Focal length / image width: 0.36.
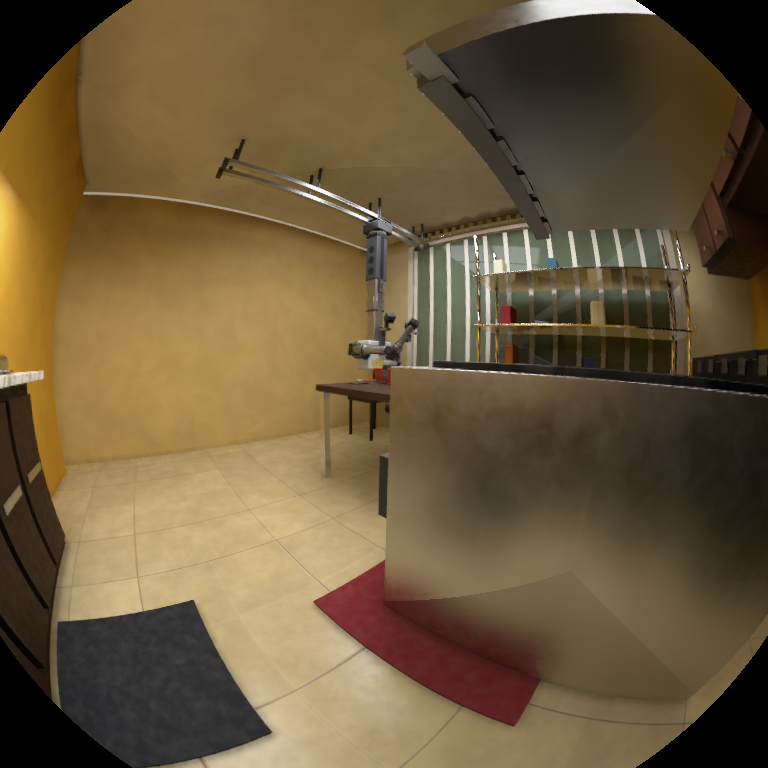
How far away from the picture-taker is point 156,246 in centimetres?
188.1

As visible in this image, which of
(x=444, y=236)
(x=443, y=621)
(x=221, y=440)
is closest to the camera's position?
(x=443, y=621)

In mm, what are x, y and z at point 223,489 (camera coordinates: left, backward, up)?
(1206, -1733, -792)

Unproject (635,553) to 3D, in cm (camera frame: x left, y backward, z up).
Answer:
(-53.2, -33.0, -35.9)

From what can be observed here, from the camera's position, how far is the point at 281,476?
82.86 inches

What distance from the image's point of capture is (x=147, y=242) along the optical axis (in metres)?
1.795

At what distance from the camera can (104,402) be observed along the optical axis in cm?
166.7

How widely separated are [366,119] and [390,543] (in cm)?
244.0

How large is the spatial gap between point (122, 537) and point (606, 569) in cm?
207.2

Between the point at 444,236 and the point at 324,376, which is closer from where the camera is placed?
the point at 444,236

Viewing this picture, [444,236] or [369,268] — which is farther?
[444,236]

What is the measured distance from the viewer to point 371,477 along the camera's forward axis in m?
2.210

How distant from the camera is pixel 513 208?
7.748ft

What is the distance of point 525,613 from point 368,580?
0.726 metres

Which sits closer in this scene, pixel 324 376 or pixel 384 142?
pixel 384 142

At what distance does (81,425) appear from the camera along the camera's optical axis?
57.60 inches

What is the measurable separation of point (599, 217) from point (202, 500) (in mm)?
3193

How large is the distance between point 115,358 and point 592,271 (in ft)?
13.727

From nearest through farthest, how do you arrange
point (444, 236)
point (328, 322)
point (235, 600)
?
point (235, 600), point (444, 236), point (328, 322)

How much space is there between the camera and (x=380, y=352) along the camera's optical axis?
6.435ft

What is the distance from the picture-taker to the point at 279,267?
9.842 feet

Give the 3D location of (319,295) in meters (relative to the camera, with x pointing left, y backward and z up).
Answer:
(0.856, -3.478, 1.175)

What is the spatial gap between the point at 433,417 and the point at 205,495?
1.822 m
